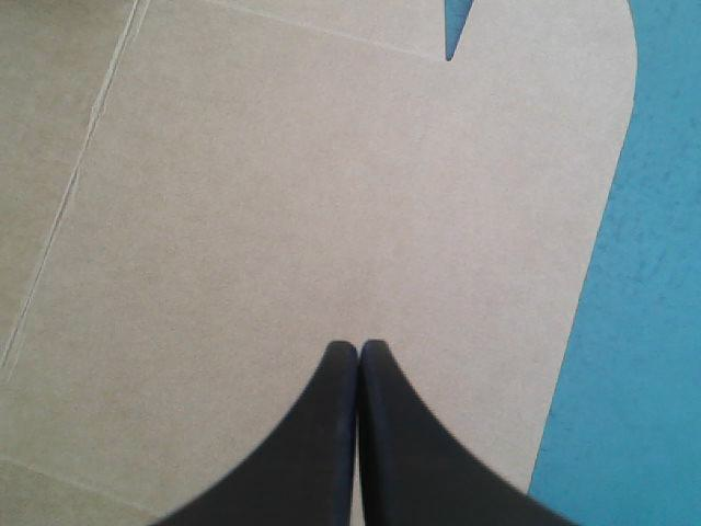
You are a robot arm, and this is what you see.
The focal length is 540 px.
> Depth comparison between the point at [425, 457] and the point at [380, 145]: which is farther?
point at [380, 145]
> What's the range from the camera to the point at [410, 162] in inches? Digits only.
11.8
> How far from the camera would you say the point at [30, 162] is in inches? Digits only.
12.2
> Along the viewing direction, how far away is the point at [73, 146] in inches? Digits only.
12.2
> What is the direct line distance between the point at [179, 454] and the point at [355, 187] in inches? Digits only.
6.6
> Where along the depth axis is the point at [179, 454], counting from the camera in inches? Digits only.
11.2
